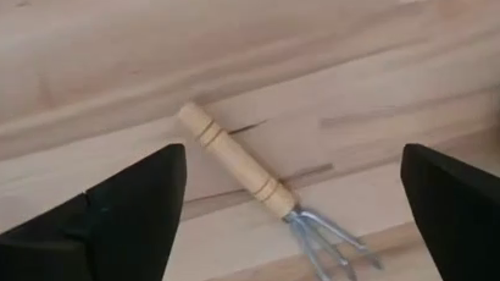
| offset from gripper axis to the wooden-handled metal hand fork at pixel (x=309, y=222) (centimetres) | 2.0 to the right; 10.9 down |
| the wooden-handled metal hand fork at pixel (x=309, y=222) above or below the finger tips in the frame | below |
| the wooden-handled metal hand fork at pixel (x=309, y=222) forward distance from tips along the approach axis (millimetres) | 116 |
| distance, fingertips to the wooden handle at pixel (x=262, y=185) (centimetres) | 13.4 |
